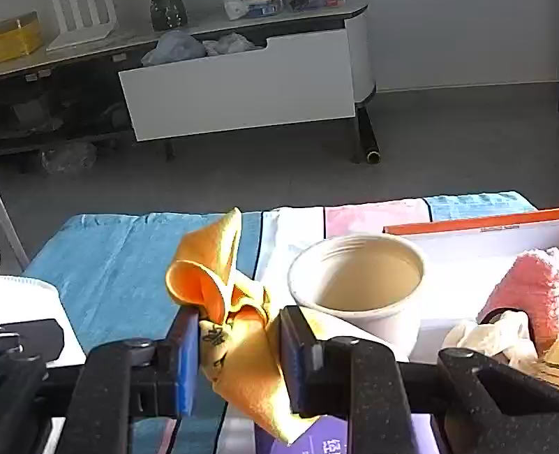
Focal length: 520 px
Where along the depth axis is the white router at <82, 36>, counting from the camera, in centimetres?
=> 148.9
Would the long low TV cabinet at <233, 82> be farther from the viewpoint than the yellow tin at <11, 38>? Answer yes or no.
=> No
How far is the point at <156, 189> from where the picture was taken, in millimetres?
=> 1493
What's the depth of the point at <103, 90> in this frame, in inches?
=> 55.9
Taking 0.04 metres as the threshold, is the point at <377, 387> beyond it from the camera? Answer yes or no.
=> Yes
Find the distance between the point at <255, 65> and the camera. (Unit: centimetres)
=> 121.8
